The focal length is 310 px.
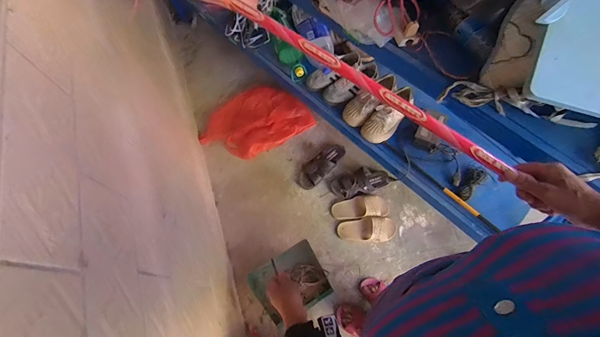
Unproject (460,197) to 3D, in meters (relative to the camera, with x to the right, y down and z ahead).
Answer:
(0.543, 0.097, 1.041)

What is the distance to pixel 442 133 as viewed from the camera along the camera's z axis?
48.8 cm

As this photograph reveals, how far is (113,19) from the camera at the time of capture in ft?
2.83

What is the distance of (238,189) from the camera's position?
55.46 inches

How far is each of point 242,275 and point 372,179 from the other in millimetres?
689

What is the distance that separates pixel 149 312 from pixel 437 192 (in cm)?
90.2

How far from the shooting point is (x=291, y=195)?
1406mm

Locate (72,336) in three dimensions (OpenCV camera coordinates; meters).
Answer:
(-0.256, 0.189, 0.360)

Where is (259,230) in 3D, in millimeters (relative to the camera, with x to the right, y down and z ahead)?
(-171, 264, 1340)

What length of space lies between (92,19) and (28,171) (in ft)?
1.67

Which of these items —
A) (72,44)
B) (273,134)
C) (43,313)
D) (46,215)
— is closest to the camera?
(43,313)

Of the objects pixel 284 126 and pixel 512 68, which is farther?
pixel 284 126

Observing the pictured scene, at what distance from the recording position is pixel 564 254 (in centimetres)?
24.3

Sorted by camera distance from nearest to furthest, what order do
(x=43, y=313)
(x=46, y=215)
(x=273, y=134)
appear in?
1. (x=43, y=313)
2. (x=46, y=215)
3. (x=273, y=134)

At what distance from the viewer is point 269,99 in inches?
61.33

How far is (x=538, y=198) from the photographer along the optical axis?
1.427ft

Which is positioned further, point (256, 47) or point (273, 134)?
point (273, 134)

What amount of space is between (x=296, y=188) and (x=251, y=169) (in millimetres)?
227

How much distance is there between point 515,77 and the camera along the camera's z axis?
63.4 centimetres

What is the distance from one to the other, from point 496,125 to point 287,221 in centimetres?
90.5

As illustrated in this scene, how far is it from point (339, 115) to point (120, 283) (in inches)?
34.85

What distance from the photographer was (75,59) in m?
0.57

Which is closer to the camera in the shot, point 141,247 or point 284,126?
point 141,247
